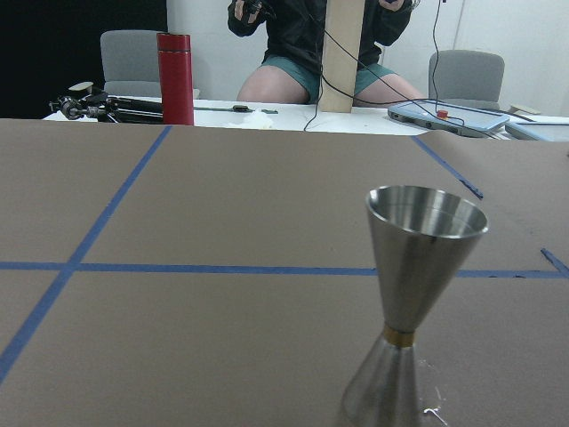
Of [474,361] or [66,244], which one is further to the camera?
[66,244]

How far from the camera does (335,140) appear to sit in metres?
0.655

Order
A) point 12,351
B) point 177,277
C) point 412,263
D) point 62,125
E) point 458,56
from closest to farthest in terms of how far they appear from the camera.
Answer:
point 412,263, point 12,351, point 177,277, point 62,125, point 458,56

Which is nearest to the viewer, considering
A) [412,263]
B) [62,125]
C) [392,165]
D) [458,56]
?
[412,263]

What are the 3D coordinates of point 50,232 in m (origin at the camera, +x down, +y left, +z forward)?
(0.015, 0.205, 0.360)

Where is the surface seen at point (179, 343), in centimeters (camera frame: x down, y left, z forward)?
(7.9, 6.5, 25.4)

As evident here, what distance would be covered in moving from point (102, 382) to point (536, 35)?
3031 millimetres

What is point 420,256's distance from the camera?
0.511 feet

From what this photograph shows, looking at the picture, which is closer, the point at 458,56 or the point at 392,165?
the point at 392,165

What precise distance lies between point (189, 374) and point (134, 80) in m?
2.199

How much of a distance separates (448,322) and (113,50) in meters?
2.247

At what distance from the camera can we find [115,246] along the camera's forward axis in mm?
346

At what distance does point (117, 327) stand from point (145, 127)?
0.457 metres

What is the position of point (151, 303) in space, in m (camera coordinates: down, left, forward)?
(0.061, 0.092, 0.285)

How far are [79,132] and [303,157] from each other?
1.100 feet

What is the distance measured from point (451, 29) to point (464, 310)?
257.5cm

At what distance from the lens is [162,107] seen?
0.863 metres

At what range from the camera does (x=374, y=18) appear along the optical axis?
1.473 metres

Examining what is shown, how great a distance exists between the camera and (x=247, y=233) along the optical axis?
37.8cm

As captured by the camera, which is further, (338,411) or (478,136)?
(478,136)

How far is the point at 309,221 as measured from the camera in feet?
1.332

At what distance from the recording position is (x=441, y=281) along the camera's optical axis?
165 millimetres

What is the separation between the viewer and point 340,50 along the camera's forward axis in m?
1.198
